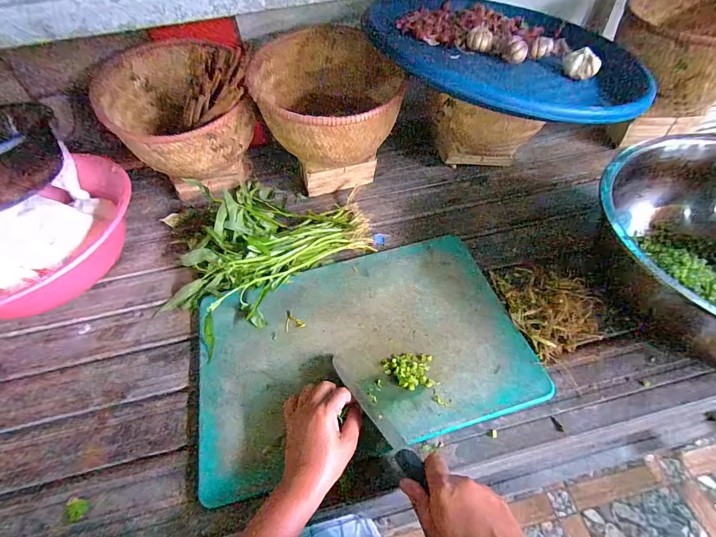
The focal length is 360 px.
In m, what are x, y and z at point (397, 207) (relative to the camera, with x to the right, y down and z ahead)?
(0.078, -0.121, 0.712)

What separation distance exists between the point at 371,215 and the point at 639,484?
4.233ft

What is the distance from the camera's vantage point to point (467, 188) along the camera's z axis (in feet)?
2.377

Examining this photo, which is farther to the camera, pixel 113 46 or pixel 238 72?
pixel 113 46

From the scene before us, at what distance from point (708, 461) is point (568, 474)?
56.5 cm

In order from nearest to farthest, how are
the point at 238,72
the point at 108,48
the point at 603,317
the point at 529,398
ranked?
the point at 529,398 → the point at 603,317 → the point at 238,72 → the point at 108,48

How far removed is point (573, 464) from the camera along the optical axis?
103.0cm

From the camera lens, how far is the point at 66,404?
488mm

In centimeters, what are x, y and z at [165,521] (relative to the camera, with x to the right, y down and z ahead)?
(-21.3, 28.1, 39.7)

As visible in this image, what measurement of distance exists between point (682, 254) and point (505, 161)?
0.345 metres

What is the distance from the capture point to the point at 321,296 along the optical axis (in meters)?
0.566

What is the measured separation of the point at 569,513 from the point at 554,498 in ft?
0.171

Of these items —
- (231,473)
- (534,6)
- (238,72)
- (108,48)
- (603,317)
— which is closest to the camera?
(231,473)

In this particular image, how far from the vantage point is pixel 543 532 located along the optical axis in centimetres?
111.8

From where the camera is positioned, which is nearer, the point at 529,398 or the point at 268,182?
the point at 529,398

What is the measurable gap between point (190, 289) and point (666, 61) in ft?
2.907

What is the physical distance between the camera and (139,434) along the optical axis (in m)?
0.461

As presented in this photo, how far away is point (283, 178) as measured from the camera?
791 mm

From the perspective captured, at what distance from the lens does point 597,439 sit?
3.342ft

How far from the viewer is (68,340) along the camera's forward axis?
554 mm

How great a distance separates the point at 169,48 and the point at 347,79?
35.7 centimetres

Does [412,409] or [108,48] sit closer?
[412,409]

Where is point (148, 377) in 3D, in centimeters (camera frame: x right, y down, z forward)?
(-29.9, 15.6, 51.0)
